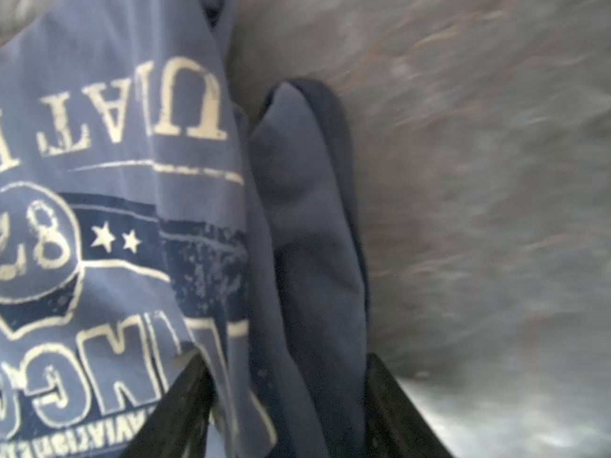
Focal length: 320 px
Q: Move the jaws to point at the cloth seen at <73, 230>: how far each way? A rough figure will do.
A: It needs 7 cm left and 3 cm up.
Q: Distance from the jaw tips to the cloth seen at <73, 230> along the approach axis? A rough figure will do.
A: 3 cm more.
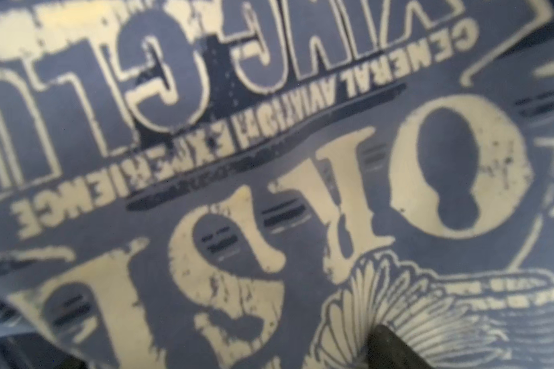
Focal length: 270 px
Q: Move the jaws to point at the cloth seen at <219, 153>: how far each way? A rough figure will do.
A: It needs 1 cm left and 6 cm up.
